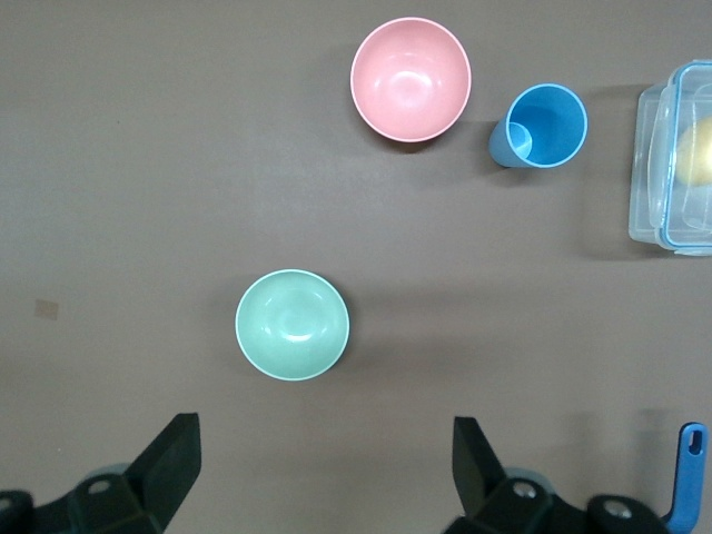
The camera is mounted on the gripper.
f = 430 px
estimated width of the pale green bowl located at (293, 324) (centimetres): 13.9
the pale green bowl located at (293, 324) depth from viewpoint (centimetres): 55.5
